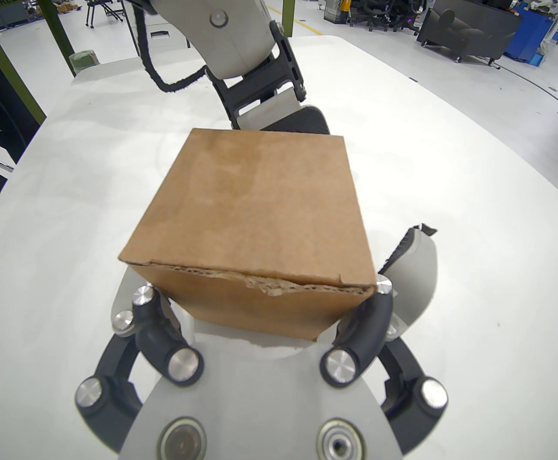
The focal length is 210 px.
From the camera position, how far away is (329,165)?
3.48 inches

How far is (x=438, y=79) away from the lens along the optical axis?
210.2 cm

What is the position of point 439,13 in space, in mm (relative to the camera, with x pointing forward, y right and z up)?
(2536, 2454, 2966)

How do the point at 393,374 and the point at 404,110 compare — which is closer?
the point at 393,374

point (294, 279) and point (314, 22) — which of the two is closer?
point (294, 279)

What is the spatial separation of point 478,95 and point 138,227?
125.79 inches

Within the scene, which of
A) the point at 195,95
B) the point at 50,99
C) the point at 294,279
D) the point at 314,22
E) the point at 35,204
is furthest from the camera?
the point at 314,22

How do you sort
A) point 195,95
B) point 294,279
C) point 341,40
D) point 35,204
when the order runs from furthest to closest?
point 341,40 > point 195,95 > point 35,204 > point 294,279

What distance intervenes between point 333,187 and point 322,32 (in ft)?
13.716

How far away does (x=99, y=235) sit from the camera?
172mm

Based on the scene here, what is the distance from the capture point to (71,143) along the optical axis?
25.2cm

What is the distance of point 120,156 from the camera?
23.2cm

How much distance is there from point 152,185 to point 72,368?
0.153 meters

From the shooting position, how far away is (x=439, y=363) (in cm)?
11.4

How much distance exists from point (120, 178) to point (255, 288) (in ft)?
0.713

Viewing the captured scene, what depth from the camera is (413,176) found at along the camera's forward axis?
204 mm

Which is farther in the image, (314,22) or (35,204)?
(314,22)

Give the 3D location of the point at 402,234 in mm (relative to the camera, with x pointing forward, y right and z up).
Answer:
(166, 110, -10)

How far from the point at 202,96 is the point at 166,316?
332mm

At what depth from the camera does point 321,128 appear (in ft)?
0.384

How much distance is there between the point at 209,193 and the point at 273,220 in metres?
0.027

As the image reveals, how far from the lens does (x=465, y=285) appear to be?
0.460 ft

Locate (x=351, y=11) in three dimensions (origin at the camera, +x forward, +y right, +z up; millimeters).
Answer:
(3309, 1450, 3645)
